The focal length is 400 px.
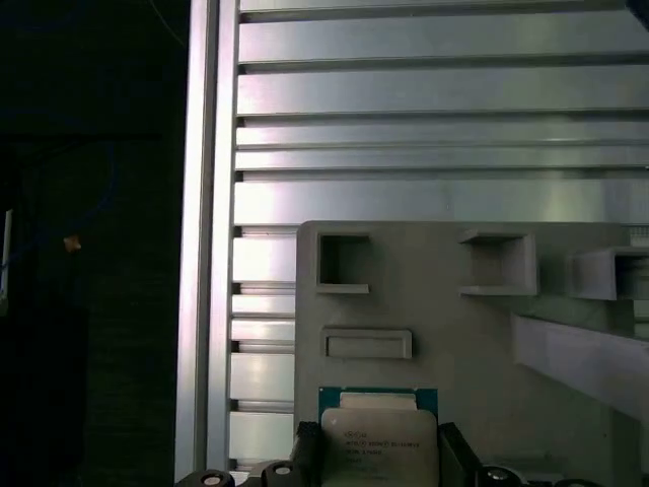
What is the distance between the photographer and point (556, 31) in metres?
0.274

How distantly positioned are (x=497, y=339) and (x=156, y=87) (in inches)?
48.64

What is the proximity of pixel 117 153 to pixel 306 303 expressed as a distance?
3.740ft

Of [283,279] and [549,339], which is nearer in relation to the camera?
[549,339]

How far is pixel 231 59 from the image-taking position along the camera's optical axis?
290mm

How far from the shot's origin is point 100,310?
1148 millimetres

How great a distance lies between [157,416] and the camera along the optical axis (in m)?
1.109

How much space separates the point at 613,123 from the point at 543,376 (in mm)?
176

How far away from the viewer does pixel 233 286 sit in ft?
0.922

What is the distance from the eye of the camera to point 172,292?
1.137 m

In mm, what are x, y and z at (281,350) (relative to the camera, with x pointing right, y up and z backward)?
(-30, -69, -274)

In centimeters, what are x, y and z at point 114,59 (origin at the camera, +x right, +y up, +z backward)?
(-64.2, 57.4, -120.4)

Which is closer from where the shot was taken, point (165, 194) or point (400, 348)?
point (400, 348)

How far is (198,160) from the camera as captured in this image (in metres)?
0.286

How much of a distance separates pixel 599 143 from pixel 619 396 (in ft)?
0.602

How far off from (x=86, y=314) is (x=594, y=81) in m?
1.276

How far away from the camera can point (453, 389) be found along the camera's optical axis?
10.09 inches

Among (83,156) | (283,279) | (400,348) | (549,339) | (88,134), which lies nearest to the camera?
(549,339)

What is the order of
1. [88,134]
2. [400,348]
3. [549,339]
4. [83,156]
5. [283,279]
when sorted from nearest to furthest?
[549,339]
[400,348]
[283,279]
[88,134]
[83,156]

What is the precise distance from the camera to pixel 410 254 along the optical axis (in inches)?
10.43

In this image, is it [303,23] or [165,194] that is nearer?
[303,23]

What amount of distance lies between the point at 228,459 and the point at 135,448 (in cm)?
104.1

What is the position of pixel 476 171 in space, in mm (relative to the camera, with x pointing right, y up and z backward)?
(103, 52, -273)
